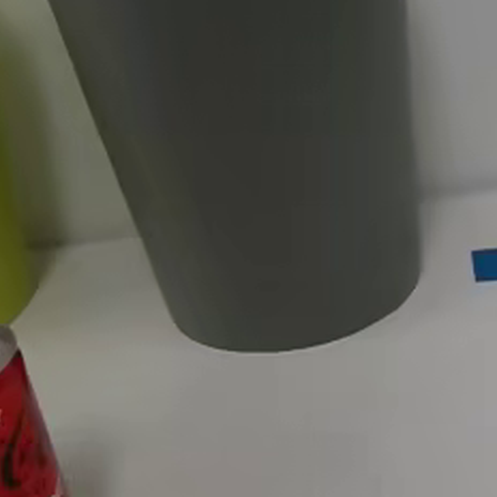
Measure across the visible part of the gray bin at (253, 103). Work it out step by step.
True span ≈ 16.0 cm
Edge pixels: (112, 158), (407, 91)
Apparent span = √((407 - 112)² + (158 - 91)²) = 303 px
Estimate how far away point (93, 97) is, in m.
0.437
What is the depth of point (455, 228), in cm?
54.4
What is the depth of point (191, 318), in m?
0.470
